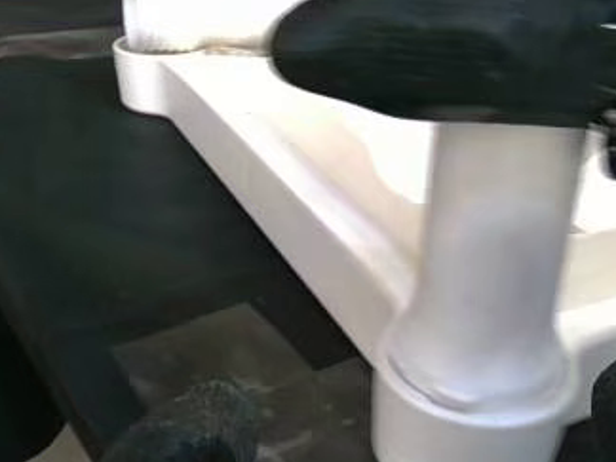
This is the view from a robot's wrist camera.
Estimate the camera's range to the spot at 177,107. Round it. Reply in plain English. Roughly 43 cm.
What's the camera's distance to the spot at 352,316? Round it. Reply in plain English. Close to 27 cm.
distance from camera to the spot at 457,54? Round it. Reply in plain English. Looks like 14 cm.
